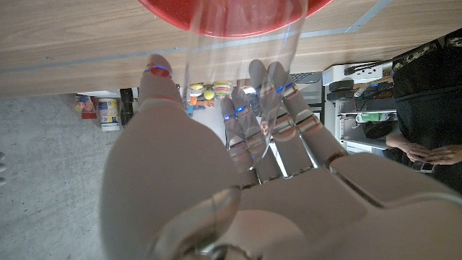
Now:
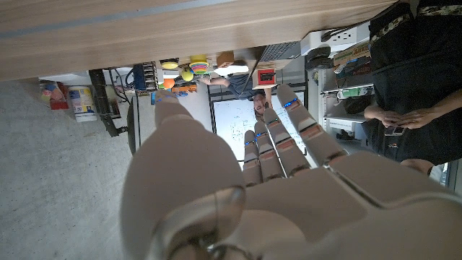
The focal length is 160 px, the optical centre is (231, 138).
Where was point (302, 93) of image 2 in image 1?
[318, 114]
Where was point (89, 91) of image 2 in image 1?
[115, 103]
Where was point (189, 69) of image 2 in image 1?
[211, 89]
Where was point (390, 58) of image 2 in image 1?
[416, 87]
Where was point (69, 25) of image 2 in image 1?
[114, 58]
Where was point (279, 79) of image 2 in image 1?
hidden
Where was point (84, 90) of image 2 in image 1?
[111, 102]
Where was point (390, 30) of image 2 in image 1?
[415, 59]
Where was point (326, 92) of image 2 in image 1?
[344, 115]
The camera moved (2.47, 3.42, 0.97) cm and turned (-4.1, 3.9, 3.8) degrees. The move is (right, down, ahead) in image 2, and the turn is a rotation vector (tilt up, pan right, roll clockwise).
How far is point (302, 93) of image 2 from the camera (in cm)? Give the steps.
In image 1: (318, 114)
Lens distortion: small
Corrected for the turn = (318, 114) rotated by (4.1, -3.9, -3.8) degrees = (303, 98)
Disparity in y = 98 − 93 = 5 px, too small to triangulate
Depth by eye ≈ 203.4 cm
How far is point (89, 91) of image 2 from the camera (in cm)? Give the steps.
In image 1: (115, 103)
Lens distortion: small
Corrected for the turn = (115, 103) rotated by (4.1, -3.9, -3.8) degrees = (93, 97)
Disparity in y = 97 − 91 = 6 px, too small to triangulate
Depth by eye ≈ 107.4 cm
